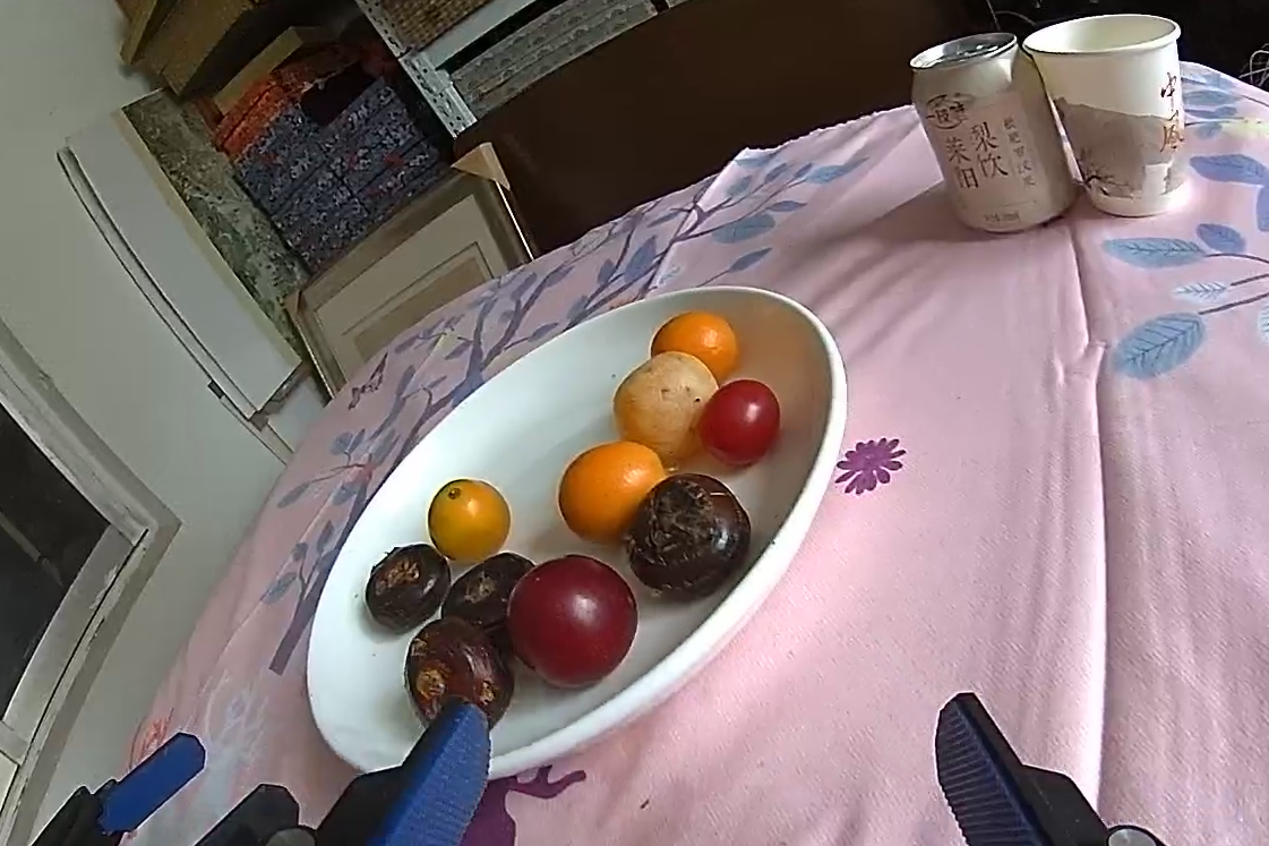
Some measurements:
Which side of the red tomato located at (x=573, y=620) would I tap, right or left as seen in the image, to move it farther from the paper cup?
right
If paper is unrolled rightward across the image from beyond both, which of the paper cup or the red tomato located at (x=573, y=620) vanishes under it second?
the paper cup
